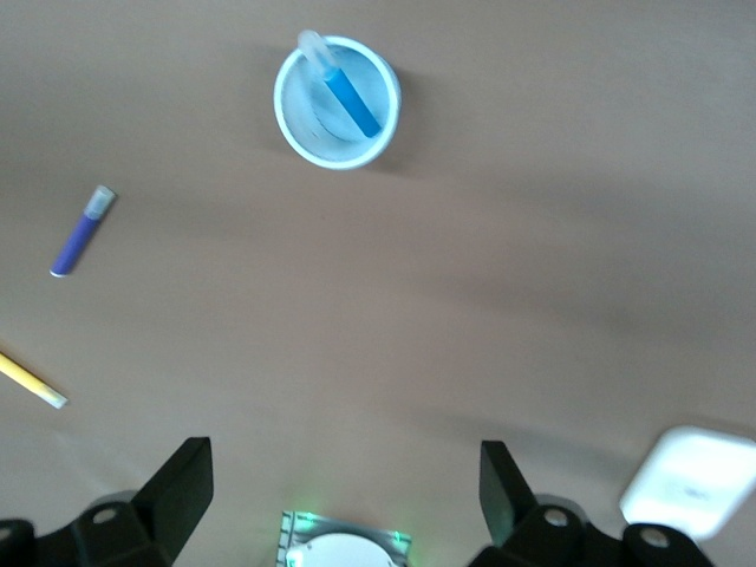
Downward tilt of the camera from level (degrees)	64 deg
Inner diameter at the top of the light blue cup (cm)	8.3 centimetres
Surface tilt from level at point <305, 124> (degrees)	88 deg
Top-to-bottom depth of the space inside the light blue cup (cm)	8.8 centimetres
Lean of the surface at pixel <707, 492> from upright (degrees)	89 deg
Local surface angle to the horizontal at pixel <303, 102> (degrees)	87 deg
